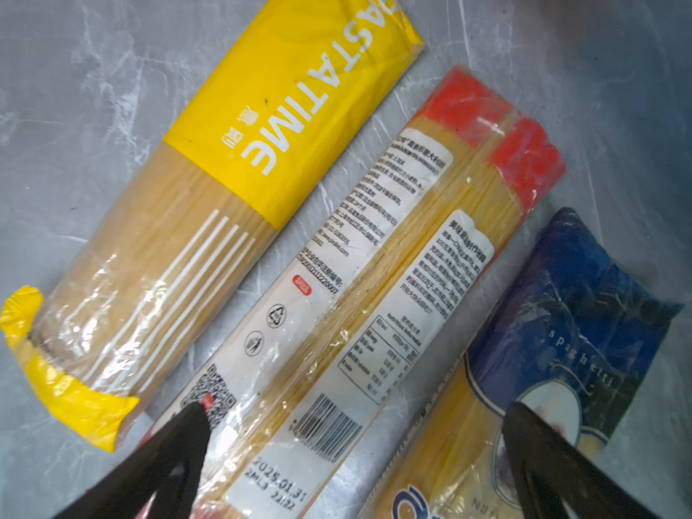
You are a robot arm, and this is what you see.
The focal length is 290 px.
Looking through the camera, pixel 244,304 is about 17.0 cm away.
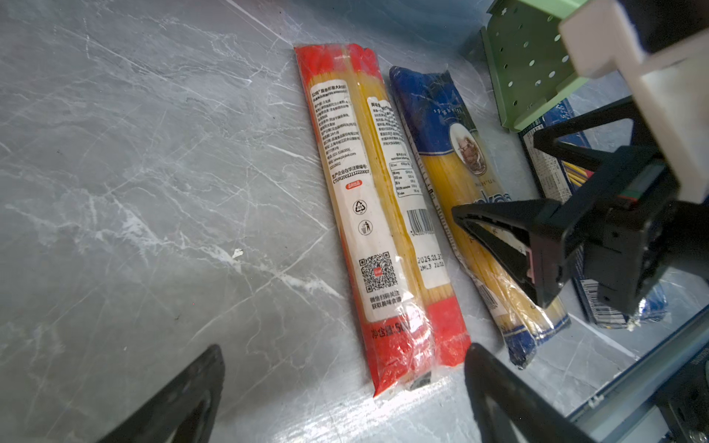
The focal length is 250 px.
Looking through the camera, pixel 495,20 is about 36.2 cm away.
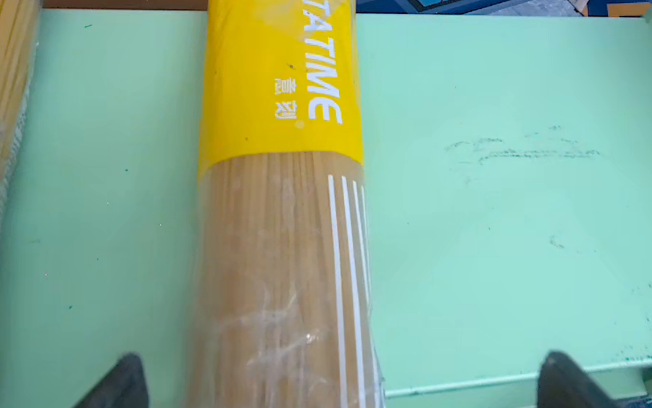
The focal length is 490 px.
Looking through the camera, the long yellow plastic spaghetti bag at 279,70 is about 21.9 cm away.
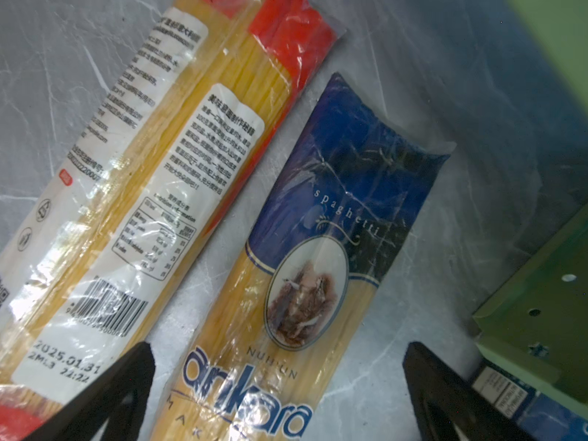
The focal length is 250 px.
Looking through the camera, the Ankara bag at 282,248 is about 12.4 cm away.
